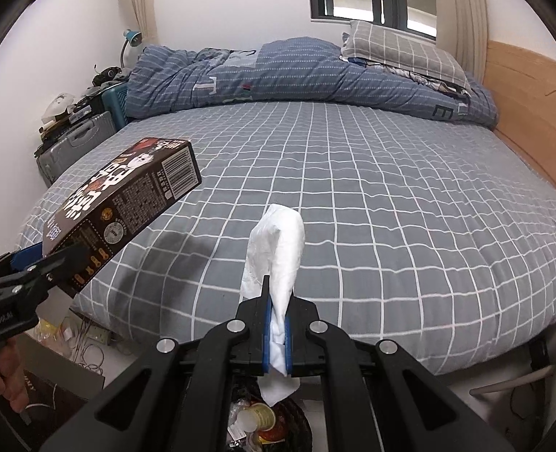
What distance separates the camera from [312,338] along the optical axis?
0.07 metres

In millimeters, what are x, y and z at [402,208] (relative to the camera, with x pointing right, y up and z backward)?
(196, 28, -314)

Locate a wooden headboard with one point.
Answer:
(519, 100)

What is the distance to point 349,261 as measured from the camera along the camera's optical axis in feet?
0.79

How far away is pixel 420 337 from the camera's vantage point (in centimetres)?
17.9

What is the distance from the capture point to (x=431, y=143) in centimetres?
53.2

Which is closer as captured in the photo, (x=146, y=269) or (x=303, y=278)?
(x=303, y=278)

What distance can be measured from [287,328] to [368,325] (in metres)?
0.15

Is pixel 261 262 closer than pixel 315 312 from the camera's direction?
No

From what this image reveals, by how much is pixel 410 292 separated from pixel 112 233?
0.935ft

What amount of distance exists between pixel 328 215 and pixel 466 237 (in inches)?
9.33

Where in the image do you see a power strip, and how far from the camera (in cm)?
[99, 333], 62.4 cm

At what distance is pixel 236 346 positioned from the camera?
2.73 inches

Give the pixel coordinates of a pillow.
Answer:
(399,46)

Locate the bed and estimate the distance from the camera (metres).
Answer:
(382, 209), 0.313 metres

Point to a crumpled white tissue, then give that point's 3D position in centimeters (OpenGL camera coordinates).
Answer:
(277, 245), at (0.0, -1.0, -11.6)

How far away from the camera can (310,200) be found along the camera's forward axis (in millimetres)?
339

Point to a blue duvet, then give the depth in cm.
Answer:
(273, 75), 78.6 cm

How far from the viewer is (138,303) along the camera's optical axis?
22.5 centimetres

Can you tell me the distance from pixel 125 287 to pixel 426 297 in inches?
14.51

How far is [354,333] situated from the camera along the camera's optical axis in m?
0.19

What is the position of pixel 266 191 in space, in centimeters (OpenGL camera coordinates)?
(-1.9, 5.6, -36.2)

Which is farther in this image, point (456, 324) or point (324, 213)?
point (324, 213)
